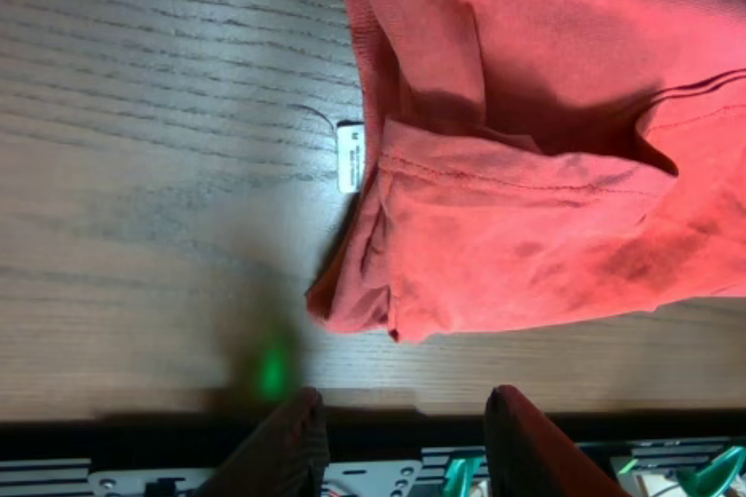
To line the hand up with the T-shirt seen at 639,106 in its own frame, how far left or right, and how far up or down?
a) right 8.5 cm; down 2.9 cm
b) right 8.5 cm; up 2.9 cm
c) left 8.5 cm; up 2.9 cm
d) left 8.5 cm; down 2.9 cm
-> b) right 8.5 cm; up 2.9 cm
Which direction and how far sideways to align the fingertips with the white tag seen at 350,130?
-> left 2.0 cm
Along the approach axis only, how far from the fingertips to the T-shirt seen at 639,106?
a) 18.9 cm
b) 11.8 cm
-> b) 11.8 cm
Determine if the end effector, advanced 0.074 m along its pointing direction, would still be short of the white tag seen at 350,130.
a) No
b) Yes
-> b) Yes
